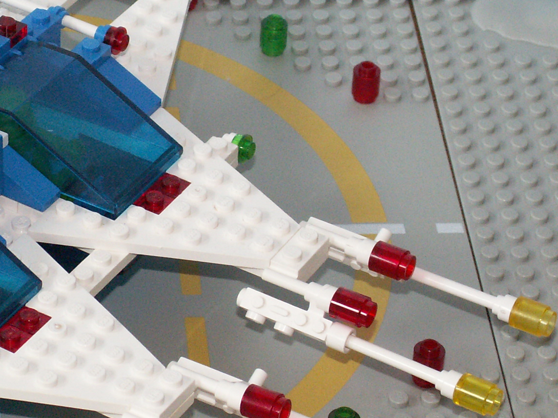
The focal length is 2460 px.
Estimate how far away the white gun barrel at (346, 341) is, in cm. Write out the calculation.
Edges: (237, 295), (501, 404)
True size: about 6.9 cm
Size in the image = sqrt((501 - 237)^2 + (404 - 295)^2) = 286 px
Depth = focal length * true size / size in the image = 2460 * 6.9 / 286 = 59.3 cm
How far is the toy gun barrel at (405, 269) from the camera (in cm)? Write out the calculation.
Edges: (308, 223), (557, 318)
True size: about 6.7 cm
Size in the image = sqrt((557 - 308)^2 + (318 - 223)^2) = 267 px
Depth = focal length * true size / size in the image = 2460 * 6.7 / 267 = 61.7 cm
